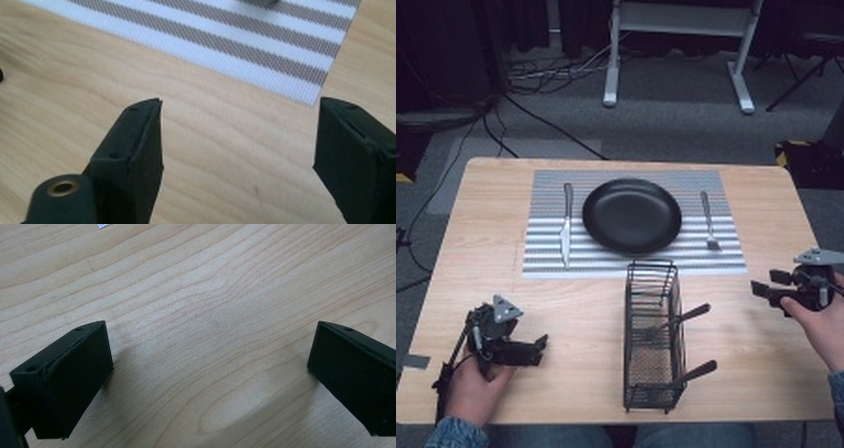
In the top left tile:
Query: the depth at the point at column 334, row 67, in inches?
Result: The point at column 334, row 67 sits about 7.7 inches away.
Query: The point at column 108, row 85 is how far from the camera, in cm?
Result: The camera is 21.1 centimeters from the point at column 108, row 85.
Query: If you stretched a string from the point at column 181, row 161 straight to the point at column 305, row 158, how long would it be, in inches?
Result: approx 2.5 inches
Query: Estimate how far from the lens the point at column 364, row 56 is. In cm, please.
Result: 19.5 centimeters or so.
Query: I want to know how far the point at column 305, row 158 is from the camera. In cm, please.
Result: Roughly 17.2 centimeters.
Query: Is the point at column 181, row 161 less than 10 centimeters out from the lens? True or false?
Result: false
